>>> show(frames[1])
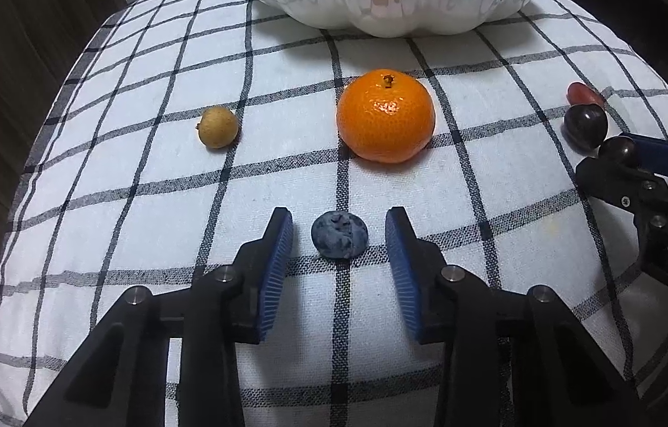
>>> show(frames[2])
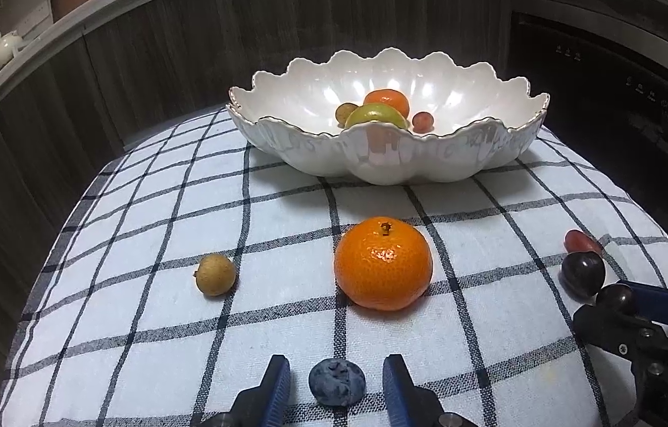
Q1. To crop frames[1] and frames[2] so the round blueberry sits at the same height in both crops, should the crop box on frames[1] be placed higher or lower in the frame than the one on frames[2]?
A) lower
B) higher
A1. B)

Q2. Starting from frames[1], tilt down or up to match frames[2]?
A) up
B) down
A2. A)

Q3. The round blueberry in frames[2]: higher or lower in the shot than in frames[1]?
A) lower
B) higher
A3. A)

